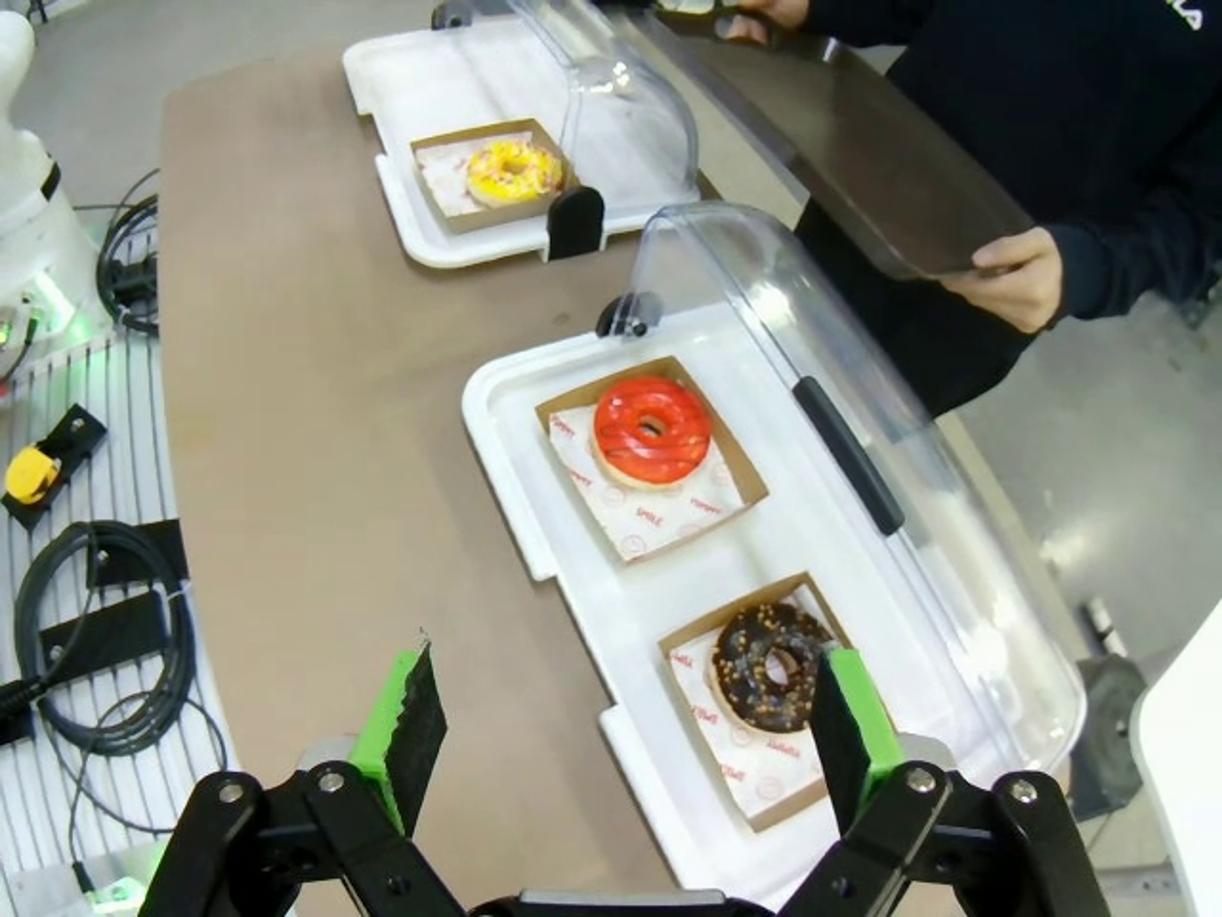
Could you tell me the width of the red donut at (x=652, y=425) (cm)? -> 8.9
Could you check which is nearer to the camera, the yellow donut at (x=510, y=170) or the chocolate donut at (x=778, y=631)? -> chocolate donut
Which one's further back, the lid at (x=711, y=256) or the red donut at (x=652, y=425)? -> red donut
